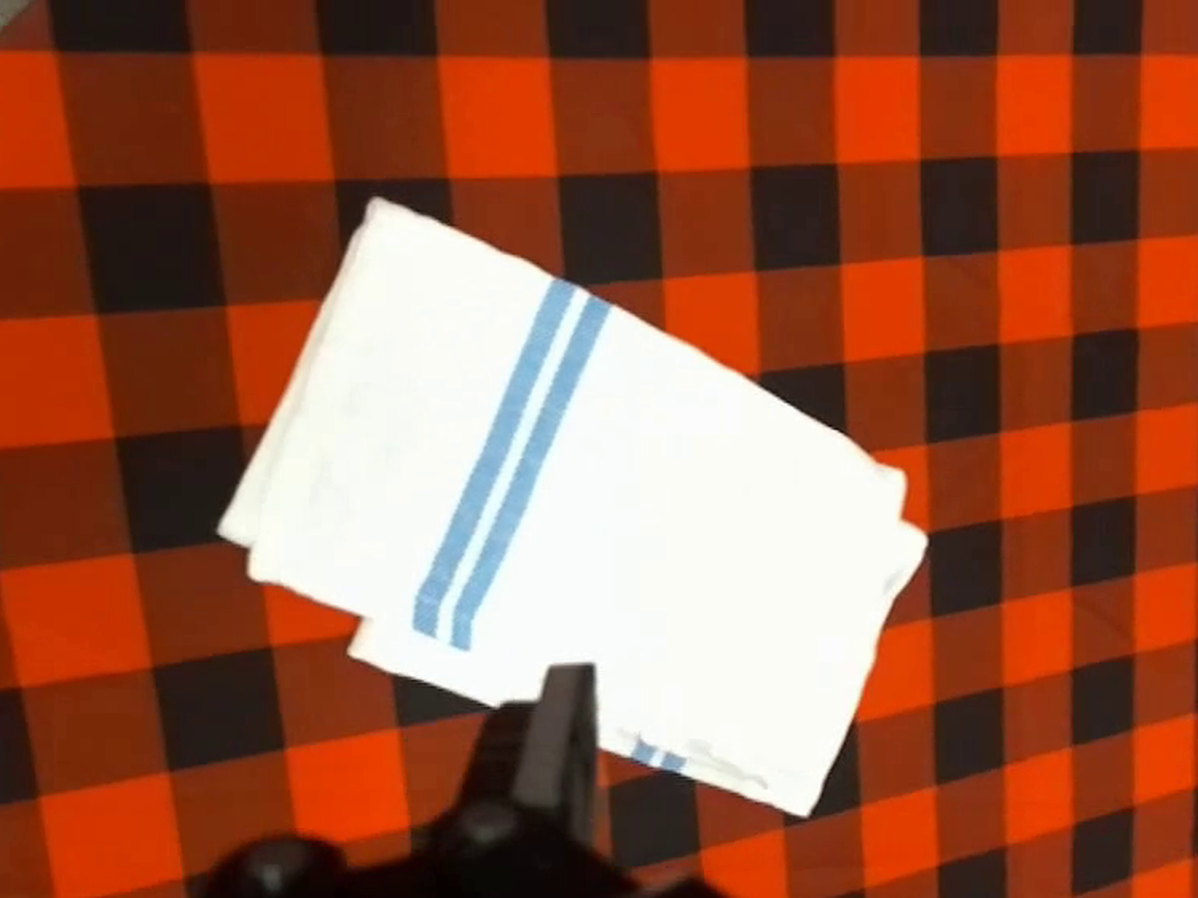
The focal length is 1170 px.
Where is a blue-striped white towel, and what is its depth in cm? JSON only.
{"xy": [660, 508], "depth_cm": 46.0}
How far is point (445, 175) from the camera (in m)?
0.416
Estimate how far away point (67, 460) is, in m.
0.384
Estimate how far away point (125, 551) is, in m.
0.394
